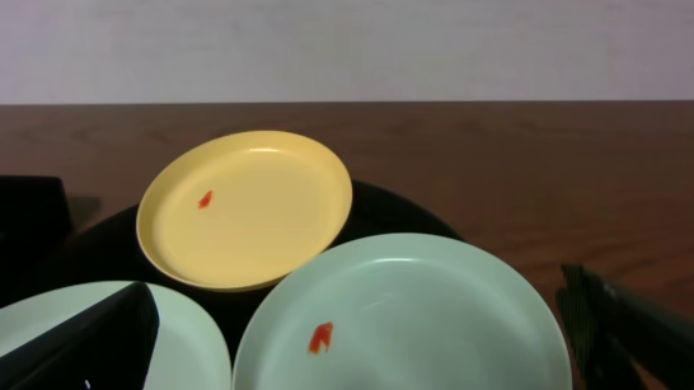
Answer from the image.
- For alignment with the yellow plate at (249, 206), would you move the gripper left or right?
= left
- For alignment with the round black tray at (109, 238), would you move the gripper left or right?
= left
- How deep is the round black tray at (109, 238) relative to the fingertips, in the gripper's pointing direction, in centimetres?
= 22
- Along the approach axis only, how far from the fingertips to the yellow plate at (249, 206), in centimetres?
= 25
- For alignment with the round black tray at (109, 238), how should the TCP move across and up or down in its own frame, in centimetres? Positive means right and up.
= (-21, -14)
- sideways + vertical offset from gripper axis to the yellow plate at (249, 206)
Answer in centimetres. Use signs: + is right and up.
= (-9, -12)
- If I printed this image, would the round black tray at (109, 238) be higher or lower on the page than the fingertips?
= higher
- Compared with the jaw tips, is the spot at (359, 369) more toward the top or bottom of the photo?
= bottom
